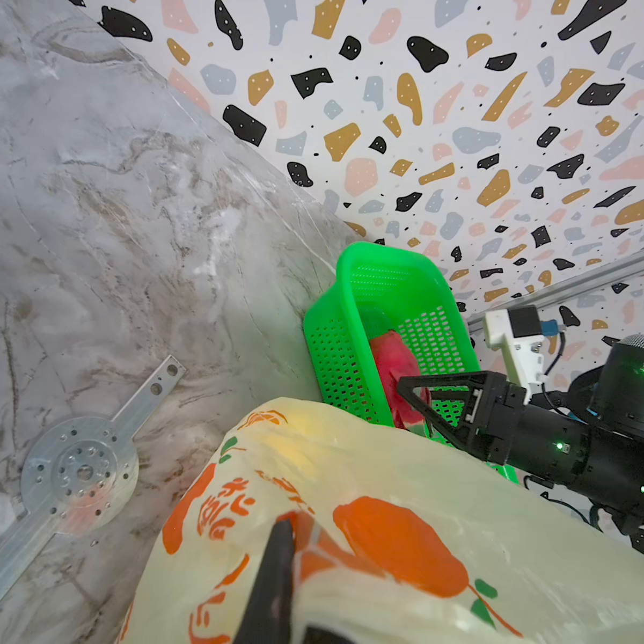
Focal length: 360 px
<question>When adding a border on one side to centre the round metal plate near (77, 475), which side is left without a border, left or right? Return JSON.</question>
<answer>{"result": "right"}</answer>
<question>Is there more horizontal room between the round metal plate near (77, 475) and the left edge of the photo than between it and the right edge? Return JSON.</question>
<answer>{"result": "no"}</answer>
